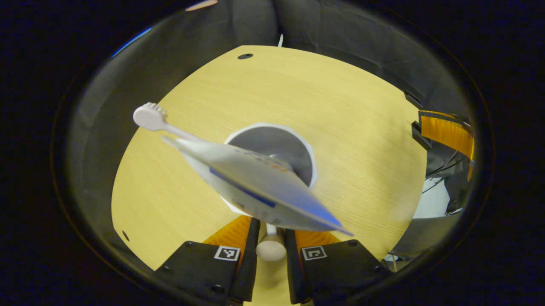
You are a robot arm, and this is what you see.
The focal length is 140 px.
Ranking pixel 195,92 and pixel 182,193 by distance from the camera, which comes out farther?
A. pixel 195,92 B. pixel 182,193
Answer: A
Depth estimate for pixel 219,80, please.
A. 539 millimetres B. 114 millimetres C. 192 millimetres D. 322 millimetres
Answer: D
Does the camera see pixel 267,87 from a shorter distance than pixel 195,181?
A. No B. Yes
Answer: A
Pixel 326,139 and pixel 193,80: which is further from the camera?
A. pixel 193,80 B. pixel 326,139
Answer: A
